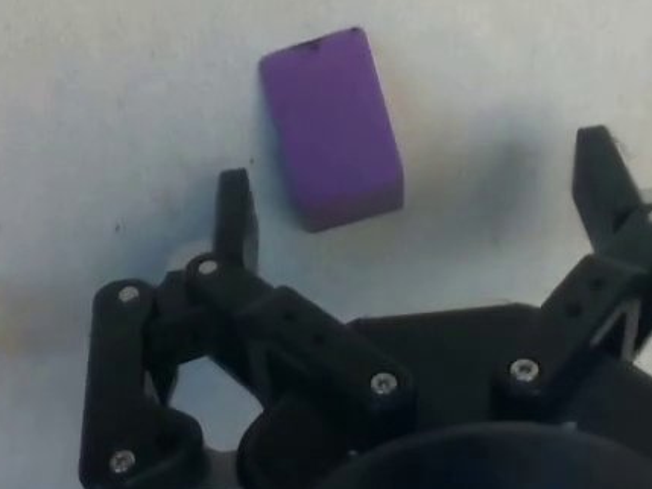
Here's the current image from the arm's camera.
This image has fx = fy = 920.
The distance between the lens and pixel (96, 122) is 0.26 m.
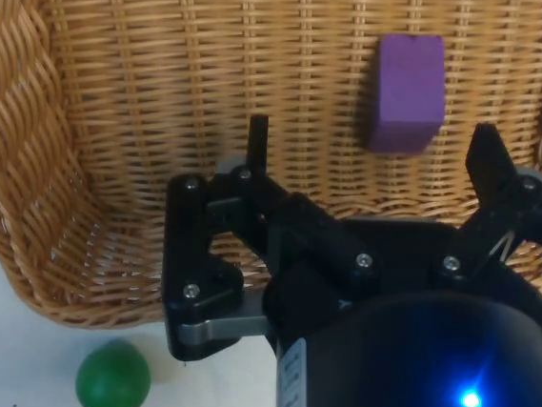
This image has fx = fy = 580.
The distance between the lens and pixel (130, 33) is 0.27 m.
